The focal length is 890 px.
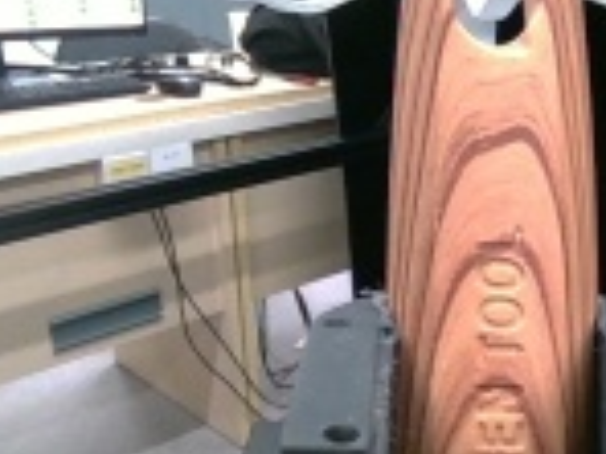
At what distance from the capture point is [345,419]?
0.261 feet

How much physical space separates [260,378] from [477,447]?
1.804 metres

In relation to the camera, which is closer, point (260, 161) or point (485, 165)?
point (485, 165)

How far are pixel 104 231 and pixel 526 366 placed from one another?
5.090ft

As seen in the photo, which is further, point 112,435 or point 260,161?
point 112,435

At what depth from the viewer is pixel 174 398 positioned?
207.3 centimetres

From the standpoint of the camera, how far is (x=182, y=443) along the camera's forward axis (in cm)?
190.7

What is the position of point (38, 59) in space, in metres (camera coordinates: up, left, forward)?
(0.340, 0.538, 1.955)

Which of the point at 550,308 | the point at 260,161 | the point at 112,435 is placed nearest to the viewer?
the point at 550,308

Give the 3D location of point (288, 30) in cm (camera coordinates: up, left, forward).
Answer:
(40.5, 2.3, 192.5)

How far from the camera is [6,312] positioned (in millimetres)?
1525

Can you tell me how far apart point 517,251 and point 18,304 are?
1528 mm

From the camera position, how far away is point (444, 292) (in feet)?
0.317

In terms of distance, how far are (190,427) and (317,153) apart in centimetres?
83.7

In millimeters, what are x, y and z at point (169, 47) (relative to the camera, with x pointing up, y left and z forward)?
(406, 296, 2139)

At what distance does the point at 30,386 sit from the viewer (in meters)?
2.181

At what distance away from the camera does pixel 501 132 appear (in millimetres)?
95

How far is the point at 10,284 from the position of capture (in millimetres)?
1522

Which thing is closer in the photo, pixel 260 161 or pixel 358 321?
pixel 358 321

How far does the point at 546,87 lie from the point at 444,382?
3.4cm

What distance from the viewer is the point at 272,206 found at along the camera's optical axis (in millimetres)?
1806

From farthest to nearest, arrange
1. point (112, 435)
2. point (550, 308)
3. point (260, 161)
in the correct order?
point (112, 435) > point (260, 161) > point (550, 308)
